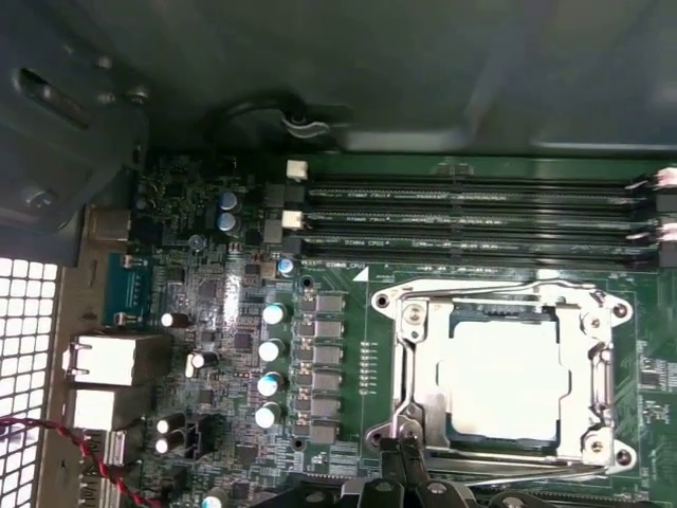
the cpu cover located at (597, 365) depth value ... 15.8cm
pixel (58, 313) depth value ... 14.9cm
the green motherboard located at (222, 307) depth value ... 17.4cm
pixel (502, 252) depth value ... 16.9cm
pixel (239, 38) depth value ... 11.4cm
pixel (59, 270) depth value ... 14.9cm
